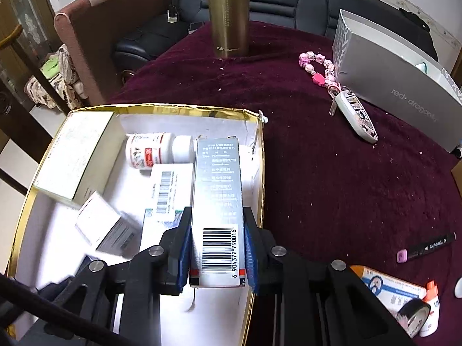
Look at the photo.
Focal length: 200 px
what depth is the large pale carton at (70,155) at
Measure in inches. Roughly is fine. About 6 in.
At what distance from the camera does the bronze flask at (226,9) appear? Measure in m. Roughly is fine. About 0.24 m.
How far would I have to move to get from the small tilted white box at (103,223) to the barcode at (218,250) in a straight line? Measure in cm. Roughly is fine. About 9 cm.
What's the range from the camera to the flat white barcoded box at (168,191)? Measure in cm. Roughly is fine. About 15 cm.
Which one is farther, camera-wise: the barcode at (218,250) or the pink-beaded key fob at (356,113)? The pink-beaded key fob.
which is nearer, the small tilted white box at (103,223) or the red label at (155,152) The small tilted white box.
